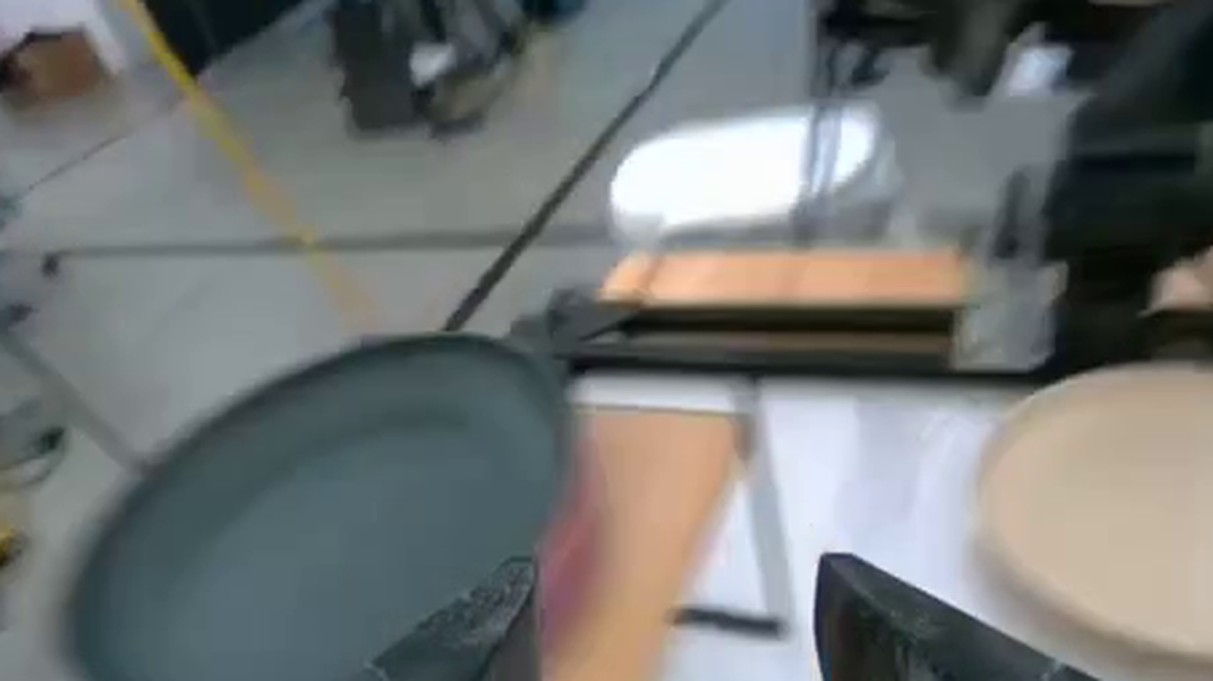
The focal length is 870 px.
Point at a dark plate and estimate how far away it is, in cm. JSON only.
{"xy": [348, 498], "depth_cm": 33.4}
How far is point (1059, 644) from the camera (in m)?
0.406
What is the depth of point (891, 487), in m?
0.500
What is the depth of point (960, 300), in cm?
58.9
